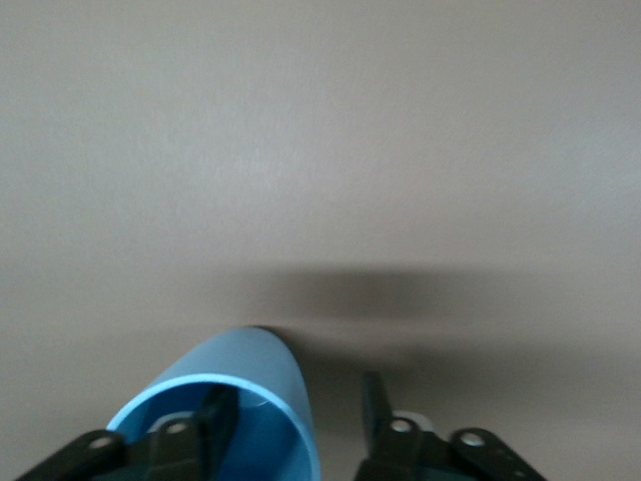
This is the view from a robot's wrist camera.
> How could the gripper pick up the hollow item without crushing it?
Pinch its wall gently between the fingers.
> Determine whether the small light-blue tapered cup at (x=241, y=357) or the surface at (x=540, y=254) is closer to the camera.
small light-blue tapered cup at (x=241, y=357)
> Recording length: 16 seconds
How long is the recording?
16 seconds
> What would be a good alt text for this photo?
A black two-fingered gripper reaches toward a blue cup on a plain grey surface.
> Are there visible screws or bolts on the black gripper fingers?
Yes, there are.
